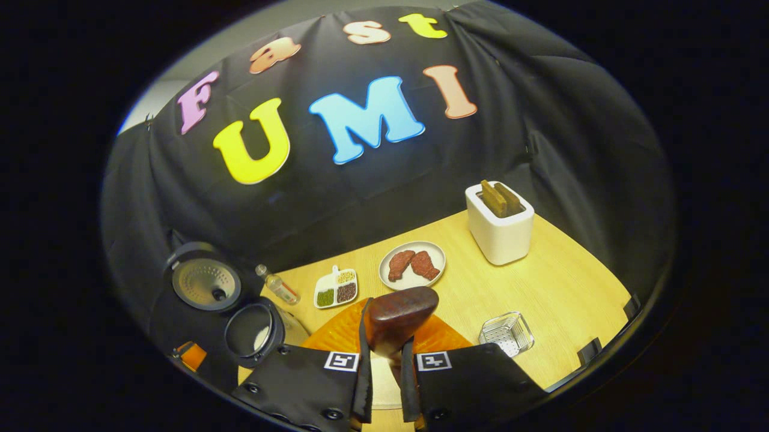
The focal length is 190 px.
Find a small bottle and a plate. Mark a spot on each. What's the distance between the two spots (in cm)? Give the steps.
Small bottle: at (289, 296), depth ~ 55.6 cm
Plate: at (412, 281), depth ~ 51.8 cm
Offset across the image ~ 41.4 cm
Depth offset = 55.6 - 51.8 = 3.8 cm
Distance = sqrt(offset across the image**2 + depth offset**2) = sqrt(41.4**2 + 3.8**2) = 41.6 cm
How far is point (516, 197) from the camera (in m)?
0.37
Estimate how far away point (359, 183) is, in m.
0.70
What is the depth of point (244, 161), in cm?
57.5
